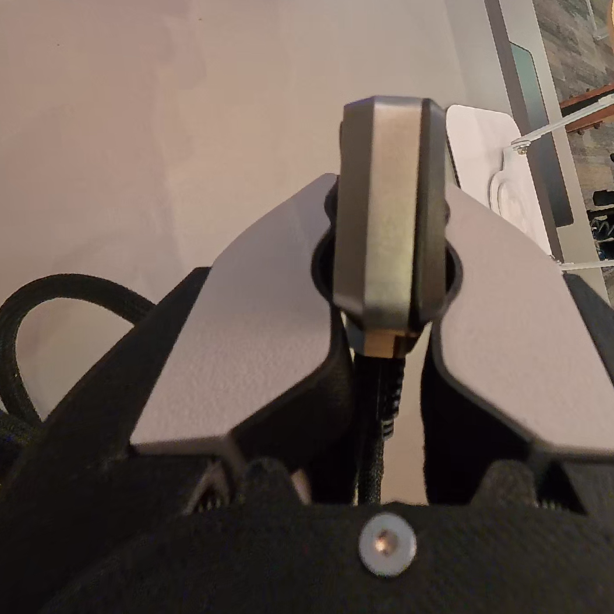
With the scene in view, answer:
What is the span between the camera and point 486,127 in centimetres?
45.6

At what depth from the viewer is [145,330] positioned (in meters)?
0.086

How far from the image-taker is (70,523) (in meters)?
0.065

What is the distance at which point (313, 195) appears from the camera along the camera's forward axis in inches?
4.45

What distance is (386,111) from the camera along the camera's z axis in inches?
2.66

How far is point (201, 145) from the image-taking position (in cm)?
25.6

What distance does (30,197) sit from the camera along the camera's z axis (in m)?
0.209

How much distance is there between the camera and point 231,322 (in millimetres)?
85

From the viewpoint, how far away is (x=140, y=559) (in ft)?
0.187
